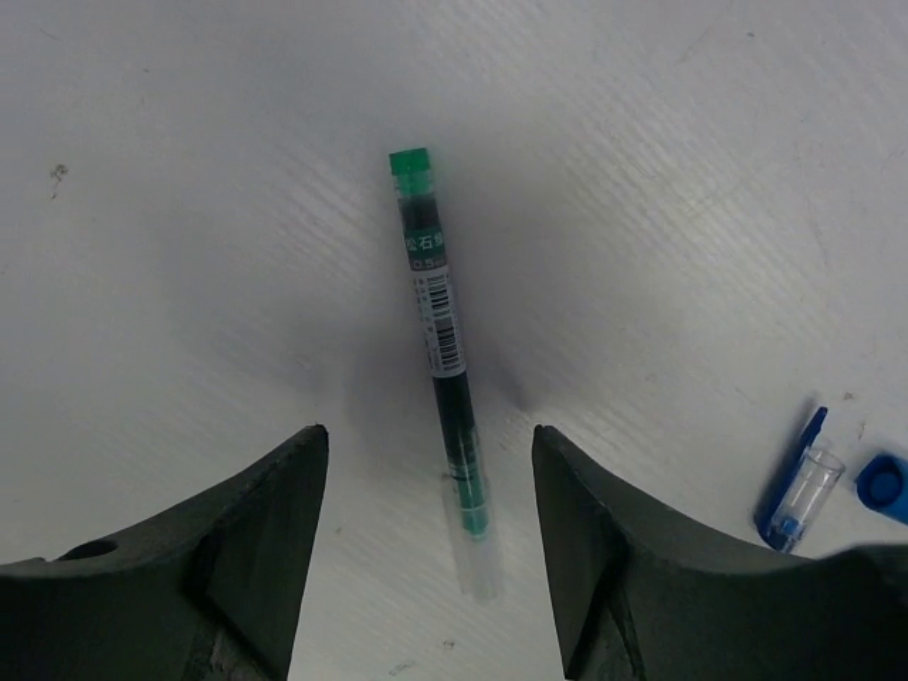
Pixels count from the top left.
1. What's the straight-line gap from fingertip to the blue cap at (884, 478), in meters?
0.131
